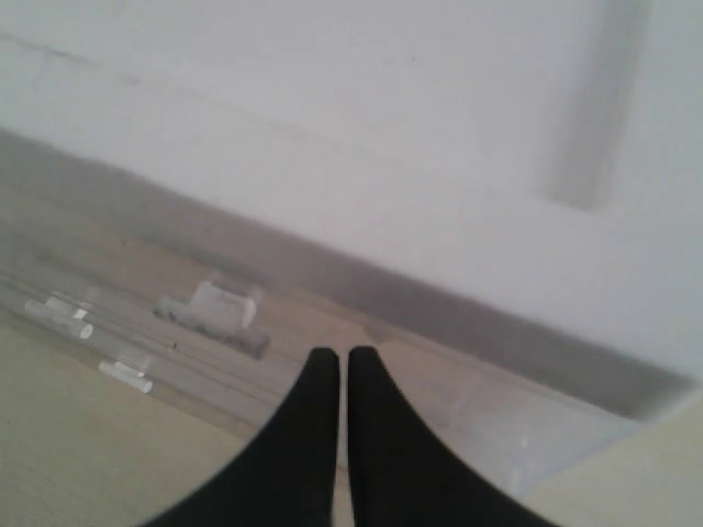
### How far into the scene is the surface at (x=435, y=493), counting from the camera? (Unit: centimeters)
It's about 6.6 cm away.

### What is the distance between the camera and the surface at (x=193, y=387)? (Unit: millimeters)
306 mm, roughly.

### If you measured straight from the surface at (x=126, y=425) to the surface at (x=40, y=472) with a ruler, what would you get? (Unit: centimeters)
That's roughly 4.7 cm.

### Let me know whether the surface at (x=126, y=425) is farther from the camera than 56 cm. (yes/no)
no

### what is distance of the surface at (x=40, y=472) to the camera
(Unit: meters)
About 0.284 m.

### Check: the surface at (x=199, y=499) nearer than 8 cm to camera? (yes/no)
yes

